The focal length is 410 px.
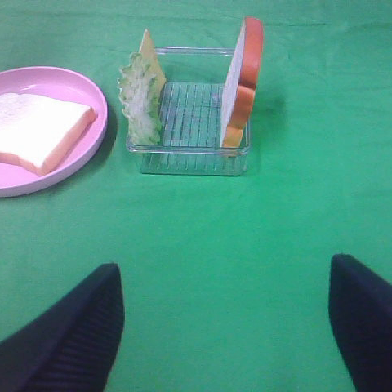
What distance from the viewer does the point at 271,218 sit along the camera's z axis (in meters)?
0.424

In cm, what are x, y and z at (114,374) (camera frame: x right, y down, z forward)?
(-6.4, 14.2, 33.9)

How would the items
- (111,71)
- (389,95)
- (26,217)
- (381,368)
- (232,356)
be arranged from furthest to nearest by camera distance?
(111,71), (389,95), (26,217), (232,356), (381,368)

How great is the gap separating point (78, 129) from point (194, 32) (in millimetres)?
276

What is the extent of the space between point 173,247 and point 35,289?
13.0 centimetres

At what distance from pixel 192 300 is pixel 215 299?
2.0 centimetres

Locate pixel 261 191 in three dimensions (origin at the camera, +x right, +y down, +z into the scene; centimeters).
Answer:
(7.3, -0.5, 44.6)

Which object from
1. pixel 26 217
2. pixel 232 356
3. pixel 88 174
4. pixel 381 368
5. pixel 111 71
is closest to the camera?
pixel 381 368

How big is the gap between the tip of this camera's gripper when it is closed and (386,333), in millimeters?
48

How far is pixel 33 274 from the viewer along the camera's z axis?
1.303ft

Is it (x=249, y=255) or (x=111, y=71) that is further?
(x=111, y=71)

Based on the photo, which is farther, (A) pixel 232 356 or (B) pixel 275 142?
(B) pixel 275 142

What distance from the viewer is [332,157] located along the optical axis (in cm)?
47.4

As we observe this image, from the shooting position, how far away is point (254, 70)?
0.393 m

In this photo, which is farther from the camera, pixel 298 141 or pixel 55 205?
pixel 298 141

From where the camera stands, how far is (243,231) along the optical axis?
415 millimetres

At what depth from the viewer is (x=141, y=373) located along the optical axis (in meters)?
0.338

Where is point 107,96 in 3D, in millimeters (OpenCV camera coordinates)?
(-119, -134, 556)

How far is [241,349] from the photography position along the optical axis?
345 mm

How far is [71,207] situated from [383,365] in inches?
15.61

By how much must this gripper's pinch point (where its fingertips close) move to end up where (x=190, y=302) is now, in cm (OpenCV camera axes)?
(-1.2, 6.9, 25.1)

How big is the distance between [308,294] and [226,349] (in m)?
0.089

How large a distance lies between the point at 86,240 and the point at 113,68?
0.952 ft

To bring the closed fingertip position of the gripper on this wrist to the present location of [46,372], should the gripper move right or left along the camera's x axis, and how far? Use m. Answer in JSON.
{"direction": "left", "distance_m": 0.033}

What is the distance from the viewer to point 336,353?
339mm

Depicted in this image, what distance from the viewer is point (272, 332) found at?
35.2 centimetres

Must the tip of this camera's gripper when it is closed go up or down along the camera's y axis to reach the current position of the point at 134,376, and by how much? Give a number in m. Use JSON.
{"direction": "down", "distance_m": 0.117}
